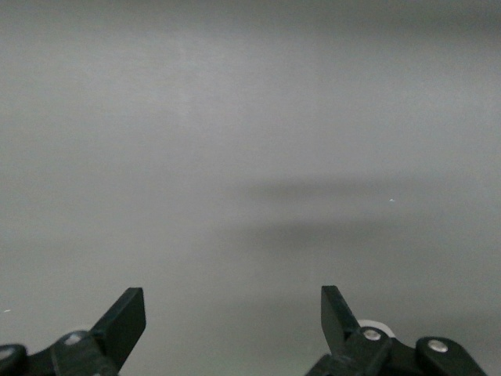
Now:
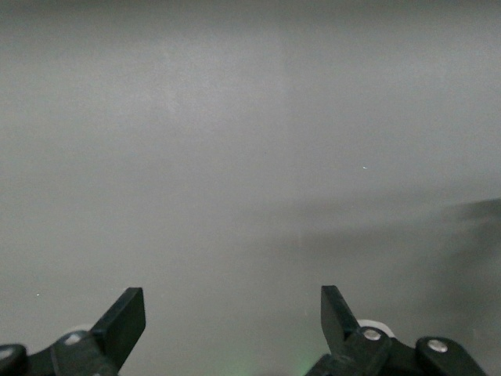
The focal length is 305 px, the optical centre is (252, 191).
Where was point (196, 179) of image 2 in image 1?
[203, 196]
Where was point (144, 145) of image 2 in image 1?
[147, 152]
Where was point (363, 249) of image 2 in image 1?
[378, 285]
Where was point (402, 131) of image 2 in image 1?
[437, 164]
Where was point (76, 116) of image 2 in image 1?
[68, 111]
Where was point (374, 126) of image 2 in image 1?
[408, 156]
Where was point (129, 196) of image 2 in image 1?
[125, 208]
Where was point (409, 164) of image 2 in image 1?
[438, 200]
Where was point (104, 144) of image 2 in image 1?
[100, 147]
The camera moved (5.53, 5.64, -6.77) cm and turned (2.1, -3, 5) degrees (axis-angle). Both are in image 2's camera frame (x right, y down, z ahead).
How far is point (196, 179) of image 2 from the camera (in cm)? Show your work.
In image 1: (203, 196)
Lens distortion: small
With the camera's turn undone = (203, 196) rotated by (-2.1, 3, -5) degrees = (220, 211)
Parallax in y = 211 - 179 = 32 px
Pixels from centre = 211 - 191 = 20 px
Depth = (focal length * move down - pixels from centre * move ahead) / parallax = (305 * 5.64 - 20 * (-6.77)) / 32 = (1720.2 - (-135.4)) / 32 = 1855.6 / 32 = 58.0 cm
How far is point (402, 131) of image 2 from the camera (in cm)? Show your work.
In image 1: (437, 164)
Lens distortion: small
With the camera's turn undone = (437, 164) rotated by (-2.1, 3, -5) degrees = (456, 157)
Parallax in x = 456 - 402 = 54 px
Pixels from centre = 456 - 252 = 204 px
Depth = (focal length * move right - pixels from centre * move ahead) / parallax = (305 * 5.53 - 204 * (-6.77)) / 54 = (1686.65 - (-1381.08)) / 54 = 3067.73 / 54 = 56.8 cm
